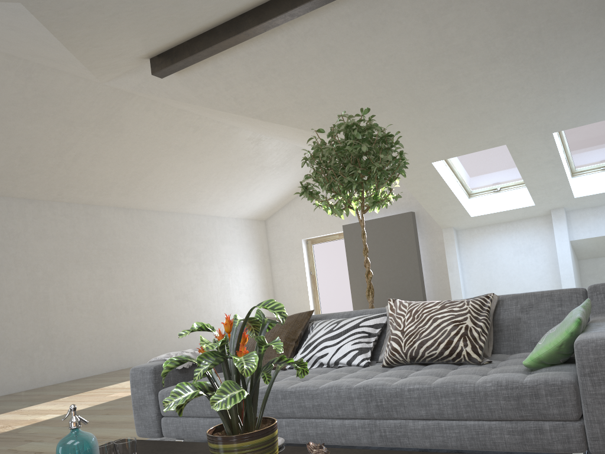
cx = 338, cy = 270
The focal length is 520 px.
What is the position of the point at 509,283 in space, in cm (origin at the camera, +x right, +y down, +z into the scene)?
(296, 22, 908)

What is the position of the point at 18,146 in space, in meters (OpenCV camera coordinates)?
(-4.10, -1.58, 6.70)

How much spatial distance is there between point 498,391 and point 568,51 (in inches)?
188

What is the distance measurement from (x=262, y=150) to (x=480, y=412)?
831 cm

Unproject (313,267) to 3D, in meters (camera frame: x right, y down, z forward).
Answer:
(-0.59, -0.07, 12.29)

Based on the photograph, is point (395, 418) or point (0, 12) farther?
point (0, 12)

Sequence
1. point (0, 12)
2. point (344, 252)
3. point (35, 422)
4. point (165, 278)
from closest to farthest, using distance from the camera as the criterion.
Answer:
point (0, 12) → point (35, 422) → point (165, 278) → point (344, 252)

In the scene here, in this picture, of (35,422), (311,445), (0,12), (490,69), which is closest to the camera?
(311,445)

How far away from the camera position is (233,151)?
917 cm

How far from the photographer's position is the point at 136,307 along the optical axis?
362 inches

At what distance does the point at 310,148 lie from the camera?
985cm

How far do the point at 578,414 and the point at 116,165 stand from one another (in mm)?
7793

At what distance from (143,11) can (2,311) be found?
5163 millimetres

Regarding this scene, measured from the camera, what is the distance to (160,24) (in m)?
4.61

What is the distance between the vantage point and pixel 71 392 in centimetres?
654

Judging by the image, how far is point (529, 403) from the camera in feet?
6.17

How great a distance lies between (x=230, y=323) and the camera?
1.51 metres

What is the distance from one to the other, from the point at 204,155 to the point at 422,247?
4.65 meters

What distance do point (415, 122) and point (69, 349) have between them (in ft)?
20.1

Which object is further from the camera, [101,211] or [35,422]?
[101,211]

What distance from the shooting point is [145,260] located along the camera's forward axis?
9.48 m

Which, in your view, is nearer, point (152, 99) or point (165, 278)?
point (152, 99)

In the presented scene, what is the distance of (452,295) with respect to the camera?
9.42 meters
